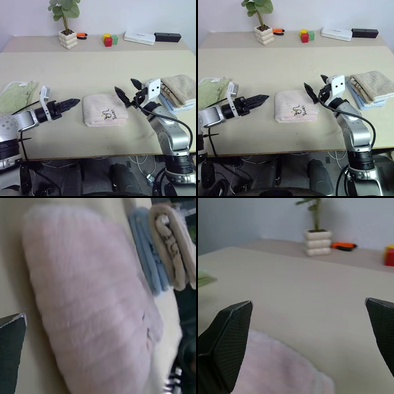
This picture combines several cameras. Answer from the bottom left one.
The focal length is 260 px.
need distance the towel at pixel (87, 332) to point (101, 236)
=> 6.9 centimeters
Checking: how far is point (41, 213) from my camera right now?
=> 15.1 centimeters
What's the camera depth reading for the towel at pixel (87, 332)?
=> 15.7 centimeters
